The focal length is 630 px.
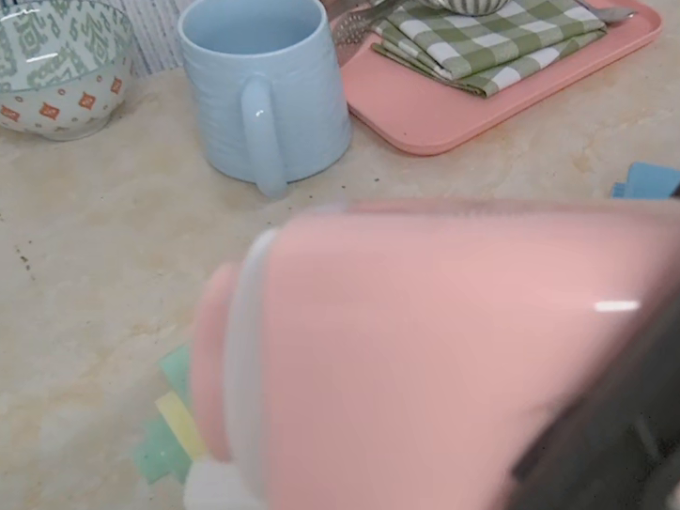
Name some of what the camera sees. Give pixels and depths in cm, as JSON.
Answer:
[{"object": "pink pencil sharpener", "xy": [440, 434], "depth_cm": 5.5}]

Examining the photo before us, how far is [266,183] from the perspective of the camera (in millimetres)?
414

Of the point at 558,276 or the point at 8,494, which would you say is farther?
the point at 8,494

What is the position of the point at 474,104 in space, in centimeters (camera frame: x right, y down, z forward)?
(10.5, -10.4, 47.2)

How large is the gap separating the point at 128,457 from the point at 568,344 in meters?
0.29

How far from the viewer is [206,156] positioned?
0.44 m

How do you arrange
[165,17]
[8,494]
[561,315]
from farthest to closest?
1. [165,17]
2. [8,494]
3. [561,315]

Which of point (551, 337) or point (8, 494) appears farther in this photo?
point (8, 494)

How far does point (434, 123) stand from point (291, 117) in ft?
0.36

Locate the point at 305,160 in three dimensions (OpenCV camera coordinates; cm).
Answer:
(-1.7, -5.5, 43.1)

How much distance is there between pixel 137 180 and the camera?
44.9 centimetres

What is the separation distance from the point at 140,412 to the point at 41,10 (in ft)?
0.98

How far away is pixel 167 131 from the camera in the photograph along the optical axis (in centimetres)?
48.7

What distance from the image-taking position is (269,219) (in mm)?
414

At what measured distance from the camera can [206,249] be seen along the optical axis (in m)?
0.40

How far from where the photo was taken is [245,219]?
41.6cm

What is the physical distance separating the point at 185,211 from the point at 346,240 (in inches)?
14.86

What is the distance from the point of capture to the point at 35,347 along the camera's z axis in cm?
36.2
